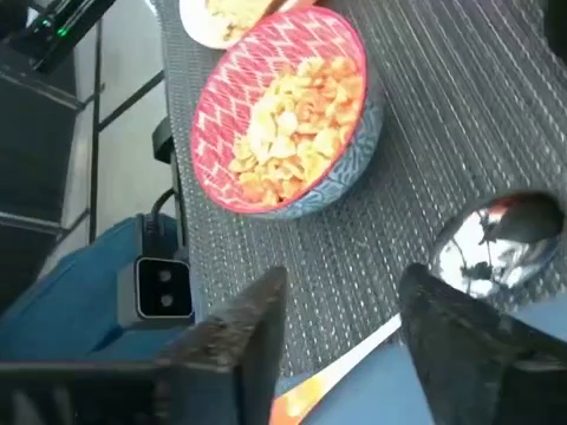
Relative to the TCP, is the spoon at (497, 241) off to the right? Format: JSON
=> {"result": true}
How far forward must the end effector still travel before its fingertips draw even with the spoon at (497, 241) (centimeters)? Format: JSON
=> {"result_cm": 5.8}
